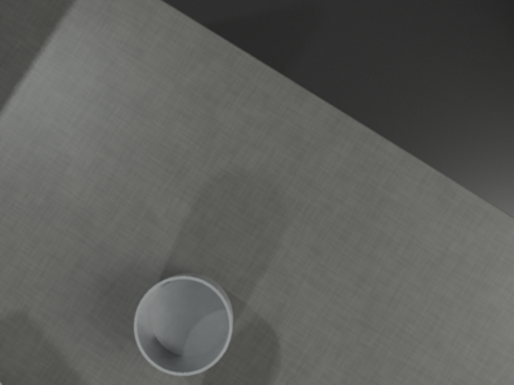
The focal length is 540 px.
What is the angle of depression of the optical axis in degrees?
87°
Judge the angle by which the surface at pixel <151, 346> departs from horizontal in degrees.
88°
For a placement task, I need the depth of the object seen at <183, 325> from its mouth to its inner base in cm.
8cm
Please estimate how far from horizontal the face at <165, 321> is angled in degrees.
0°
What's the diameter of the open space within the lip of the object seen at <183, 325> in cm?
13cm
